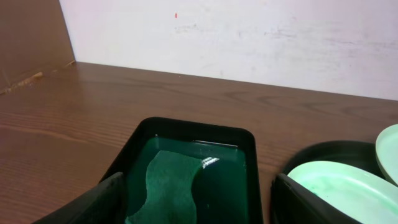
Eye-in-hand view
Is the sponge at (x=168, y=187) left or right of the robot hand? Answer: Left
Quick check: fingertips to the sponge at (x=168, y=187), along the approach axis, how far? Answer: 4.4 inches
